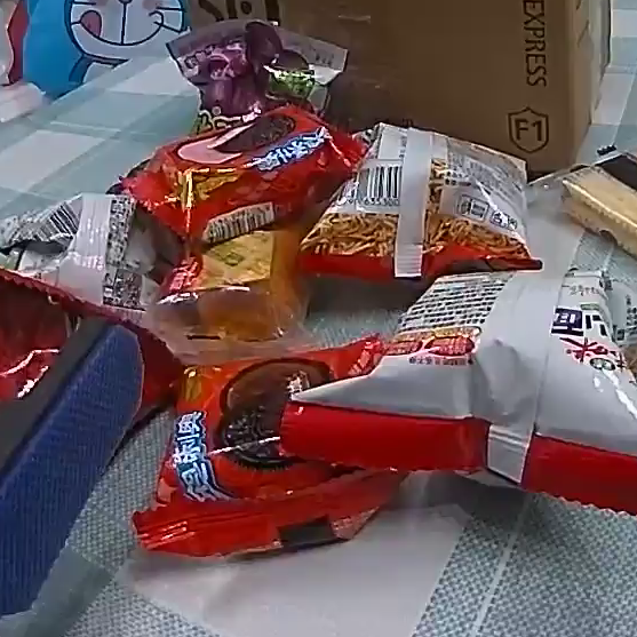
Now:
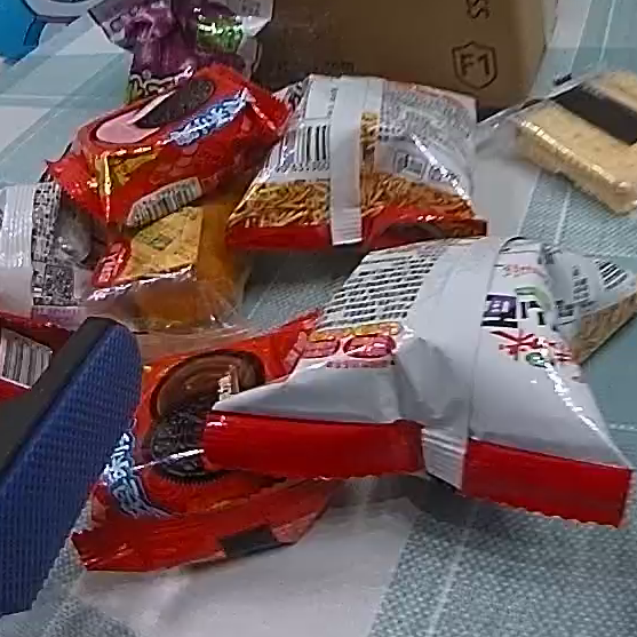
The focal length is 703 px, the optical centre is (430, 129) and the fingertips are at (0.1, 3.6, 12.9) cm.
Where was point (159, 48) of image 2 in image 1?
[231, 88]
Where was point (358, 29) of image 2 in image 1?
[420, 89]
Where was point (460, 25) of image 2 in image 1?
[518, 92]
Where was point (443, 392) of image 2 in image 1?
[514, 390]
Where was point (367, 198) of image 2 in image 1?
[429, 237]
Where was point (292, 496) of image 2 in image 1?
[357, 490]
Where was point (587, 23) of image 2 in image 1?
[628, 103]
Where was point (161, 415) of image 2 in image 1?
[232, 410]
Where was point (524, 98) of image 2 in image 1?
[571, 164]
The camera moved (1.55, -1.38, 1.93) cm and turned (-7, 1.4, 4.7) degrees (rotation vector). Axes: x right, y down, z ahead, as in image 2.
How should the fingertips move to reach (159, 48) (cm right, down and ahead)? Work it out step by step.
In image 1: (231, 88)
Lens distortion: too large to triangulate
Estimated depth ≈ 28.3 cm
Right of the camera ≈ -11.6 cm
Down from the camera ≈ -3.5 cm
Offset = (right, down, depth) − fingertips = (-11.6, -3.5, 28.3) − (0.1, 3.6, 12.9) = (-11.7, -7.1, 15.4) cm
Is that point where the fingertips would close? no
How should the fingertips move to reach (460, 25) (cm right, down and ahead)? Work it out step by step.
In image 1: (518, 92)
Lens distortion: small
Without the rotation = (518, 92) rotated by (7, -1.4, -4.7) degrees = (495, -1)
Shift in x = 495 − 460 = 35 px
Pixels from centre = 495 − 430 = 65 px
Depth = (focal length × move right − pixels from centre × move ahead) ÷ shift = (703 × 1.55 − 65 × 1.93) ÷ 35 = (1089.65 − 125.45) ÷ 35 = 964.2 ÷ 35 = 27.5 cm
Right of the camera = (x − centre x) × depth ÷ focal length = (460 − 430) × 27.5 ÷ 703 = 1.2 cm
Down from the camera = (y − centre y) × depth ÷ focal length = (25 − 129) × 27.5 ÷ 703 = -4.1 cm
Offset = (right, down, depth) − fingertips = (1.2, -4.1, 27.5) − (0.1, 3.6, 12.9) = (1.1, -7.7, 14.6) cm
Is that point where the fingertips would close? no
